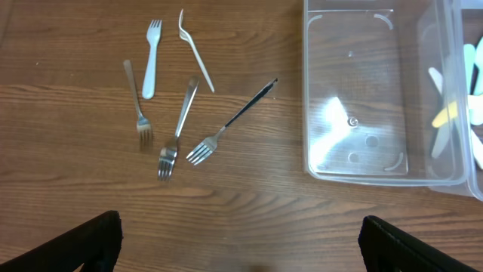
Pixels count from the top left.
[request] Left or right of the claw is the thin white plastic fork at (x=153, y=36)?
[reply] Left.
[request] How far does the camera sit from the thin white plastic fork at (x=153, y=36)?
[reply] 451 mm.
